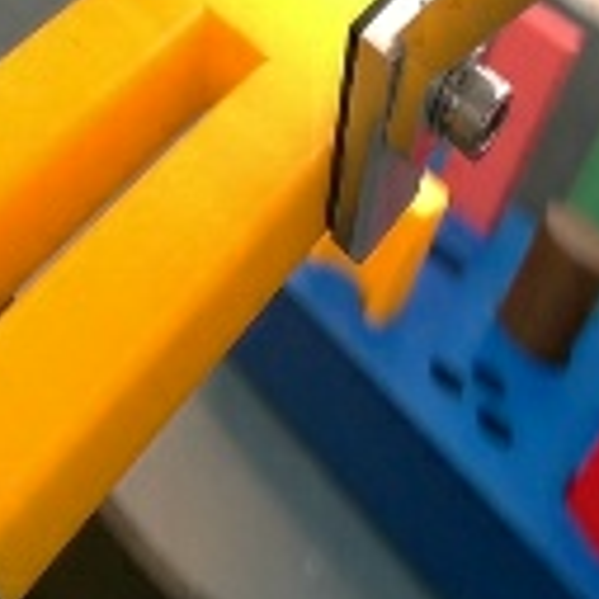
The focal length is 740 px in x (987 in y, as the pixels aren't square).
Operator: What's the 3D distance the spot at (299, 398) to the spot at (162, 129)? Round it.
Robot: Best guess: 9 inches.
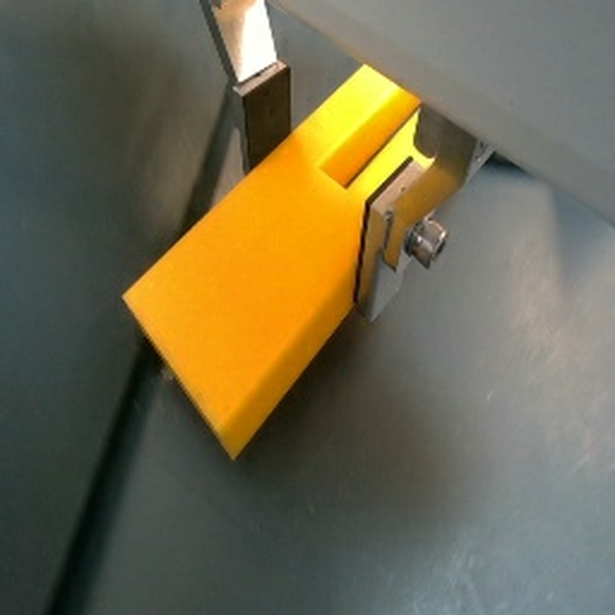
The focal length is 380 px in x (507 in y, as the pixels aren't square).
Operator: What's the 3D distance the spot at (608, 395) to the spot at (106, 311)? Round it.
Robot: Best guess: 7 inches.
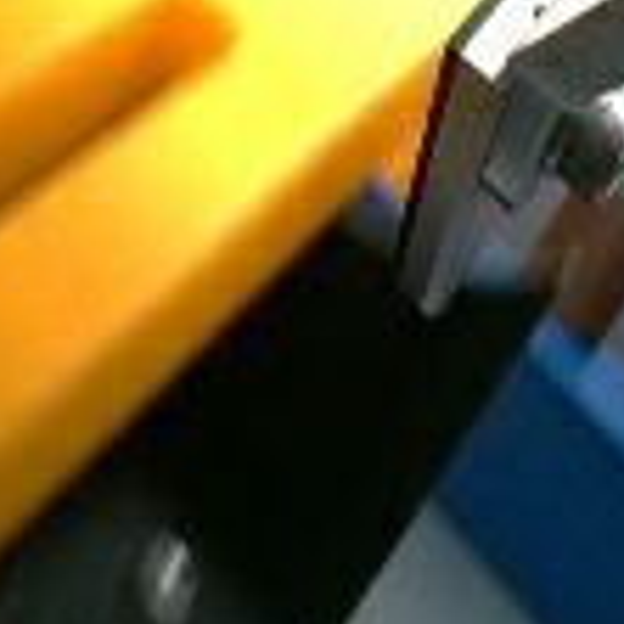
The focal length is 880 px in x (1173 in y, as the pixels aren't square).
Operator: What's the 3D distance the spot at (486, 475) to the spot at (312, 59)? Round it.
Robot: Best guess: 7 inches.
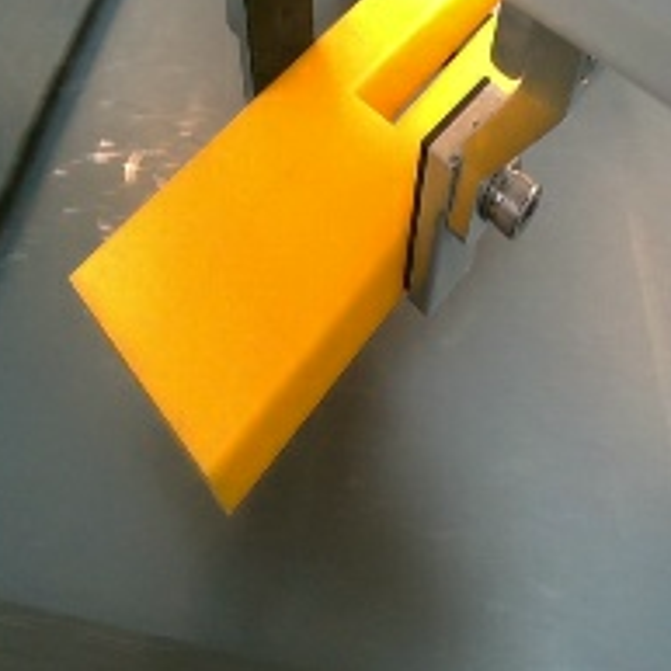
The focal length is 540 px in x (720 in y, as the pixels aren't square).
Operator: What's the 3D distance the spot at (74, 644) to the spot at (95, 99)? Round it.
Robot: Best guess: 7 inches.
